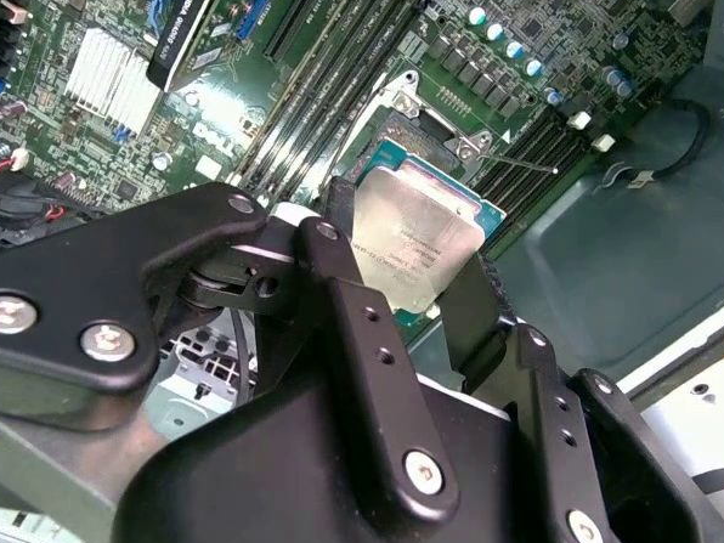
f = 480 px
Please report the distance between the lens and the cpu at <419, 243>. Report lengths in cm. 15.4
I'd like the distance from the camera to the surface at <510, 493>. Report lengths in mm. 78
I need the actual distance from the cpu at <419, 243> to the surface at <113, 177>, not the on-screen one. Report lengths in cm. 23.7
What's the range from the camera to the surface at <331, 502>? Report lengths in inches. 2.5
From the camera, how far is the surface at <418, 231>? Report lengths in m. 0.152
